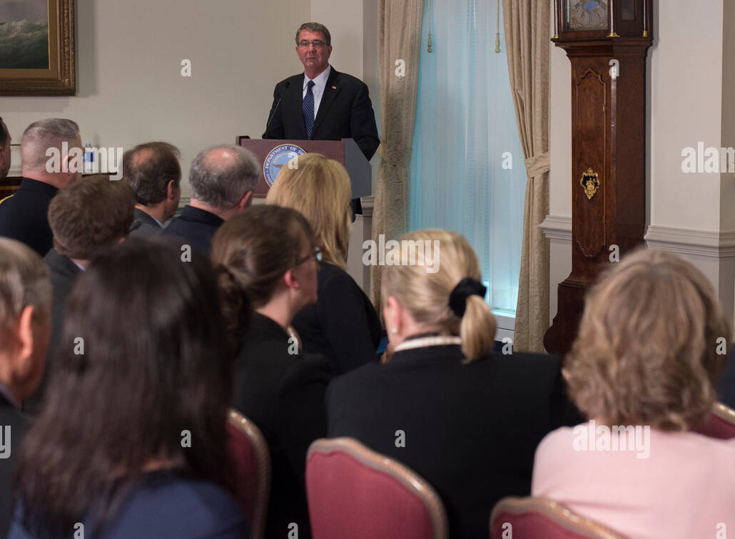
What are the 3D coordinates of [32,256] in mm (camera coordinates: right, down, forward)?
(-580, -23, 1809)

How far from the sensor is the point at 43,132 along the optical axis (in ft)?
13.8

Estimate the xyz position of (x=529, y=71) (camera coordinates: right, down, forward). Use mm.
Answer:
(993, -1211, 6310)

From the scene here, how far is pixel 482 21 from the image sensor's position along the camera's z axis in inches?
269

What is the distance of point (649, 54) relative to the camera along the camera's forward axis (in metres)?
5.44

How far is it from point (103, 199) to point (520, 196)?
403 centimetres

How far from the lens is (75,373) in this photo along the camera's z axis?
126cm

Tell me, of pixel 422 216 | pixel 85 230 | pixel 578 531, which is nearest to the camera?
pixel 578 531

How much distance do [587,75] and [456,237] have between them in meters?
3.50

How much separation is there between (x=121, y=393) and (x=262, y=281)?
1.24 m

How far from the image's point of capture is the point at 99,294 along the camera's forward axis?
125 centimetres

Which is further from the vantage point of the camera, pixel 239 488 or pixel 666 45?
pixel 666 45

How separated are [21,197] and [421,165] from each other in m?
3.87

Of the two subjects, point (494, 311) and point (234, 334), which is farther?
point (494, 311)

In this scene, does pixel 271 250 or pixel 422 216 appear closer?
pixel 271 250

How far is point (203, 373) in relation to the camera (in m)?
1.27

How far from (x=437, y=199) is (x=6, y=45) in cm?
306

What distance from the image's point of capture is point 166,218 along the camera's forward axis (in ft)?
13.4

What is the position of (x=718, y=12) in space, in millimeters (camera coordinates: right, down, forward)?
(1730, -1266, 5052)

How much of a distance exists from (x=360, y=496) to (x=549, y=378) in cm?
47

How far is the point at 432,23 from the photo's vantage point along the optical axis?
7239 millimetres

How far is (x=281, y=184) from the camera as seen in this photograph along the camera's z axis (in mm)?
3358

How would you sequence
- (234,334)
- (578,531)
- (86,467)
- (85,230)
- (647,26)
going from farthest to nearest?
(647,26), (85,230), (234,334), (578,531), (86,467)
